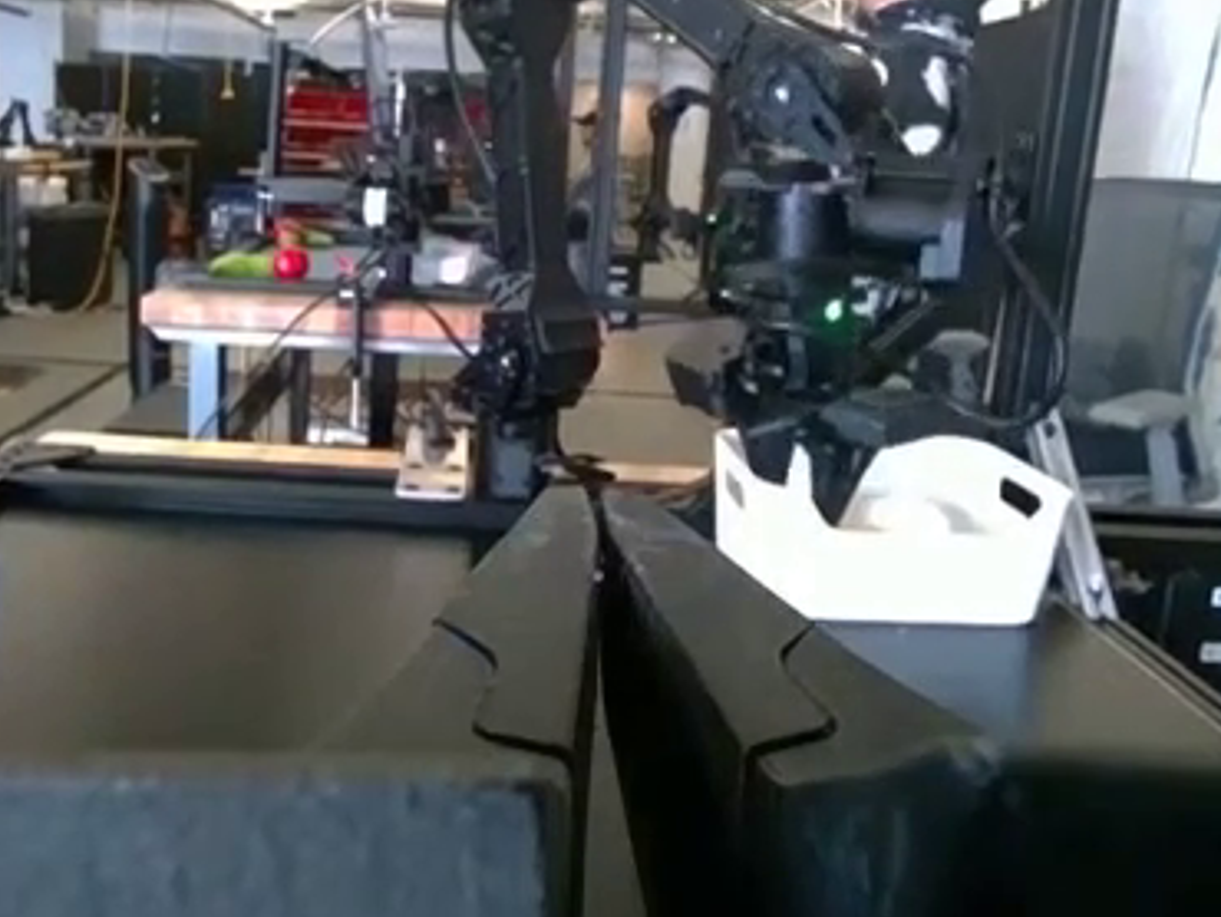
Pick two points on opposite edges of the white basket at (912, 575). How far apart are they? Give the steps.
Physical size ≈ 19.8 cm
Edge pixels: (716, 527), (1056, 532)
Size in the image = √((1056 − 716)² + (532 − 527)²) = 340 px
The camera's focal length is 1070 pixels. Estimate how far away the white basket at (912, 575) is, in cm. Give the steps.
Distance = focal length × physical size ÷ size in the image = 1070 × 19.8 ÷ 340 = 62.3 cm
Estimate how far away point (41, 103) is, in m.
4.900
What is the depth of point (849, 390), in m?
0.586
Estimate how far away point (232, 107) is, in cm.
493.7
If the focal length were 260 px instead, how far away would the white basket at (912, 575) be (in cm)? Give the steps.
Distance = focal length × physical size ÷ size in the image = 260 × 19.8 ÷ 340 = 15.1 cm
